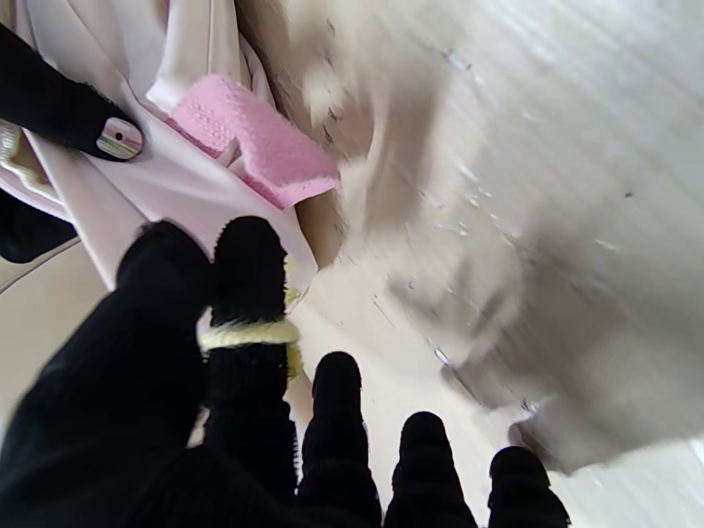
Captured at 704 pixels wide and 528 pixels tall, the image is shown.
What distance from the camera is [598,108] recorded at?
0.271 ft

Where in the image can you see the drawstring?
(248, 333)

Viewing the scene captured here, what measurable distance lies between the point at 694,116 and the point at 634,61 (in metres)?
0.015

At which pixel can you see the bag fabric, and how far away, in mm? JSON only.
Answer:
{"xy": [182, 198], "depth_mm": 177}

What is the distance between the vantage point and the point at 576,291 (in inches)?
4.13

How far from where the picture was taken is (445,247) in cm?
14.8

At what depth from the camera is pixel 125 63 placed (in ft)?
0.589

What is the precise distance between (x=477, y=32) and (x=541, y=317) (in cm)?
8.0

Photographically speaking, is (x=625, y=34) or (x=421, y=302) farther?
(x=421, y=302)

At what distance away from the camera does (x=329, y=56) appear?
0.165 metres

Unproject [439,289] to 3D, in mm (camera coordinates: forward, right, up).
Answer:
(162, 35, -10)

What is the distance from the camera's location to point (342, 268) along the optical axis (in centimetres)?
25.1

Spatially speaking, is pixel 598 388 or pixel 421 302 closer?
pixel 598 388

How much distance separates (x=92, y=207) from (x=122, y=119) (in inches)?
1.51

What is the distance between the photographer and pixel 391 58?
13.2 centimetres

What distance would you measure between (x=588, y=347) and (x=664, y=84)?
0.219ft

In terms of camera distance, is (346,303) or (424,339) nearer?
(424,339)

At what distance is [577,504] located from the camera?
0.139 meters

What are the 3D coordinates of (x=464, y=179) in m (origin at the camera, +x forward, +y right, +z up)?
(0.125, 0.035, 0.026)
